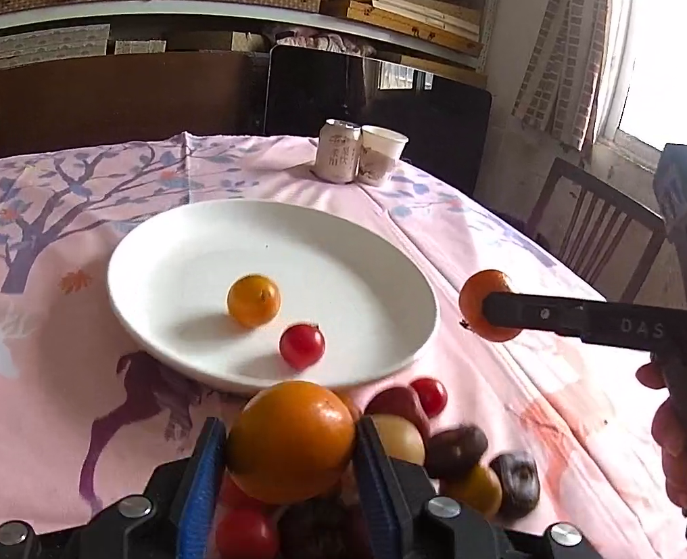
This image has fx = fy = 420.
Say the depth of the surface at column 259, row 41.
About 127.7 cm.
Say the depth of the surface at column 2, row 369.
About 20.4 cm.
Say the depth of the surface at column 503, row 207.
About 171.2 cm.
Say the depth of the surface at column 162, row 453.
About 19.6 cm.
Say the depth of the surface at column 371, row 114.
About 137.6 cm.
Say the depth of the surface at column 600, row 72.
About 115.9 cm.
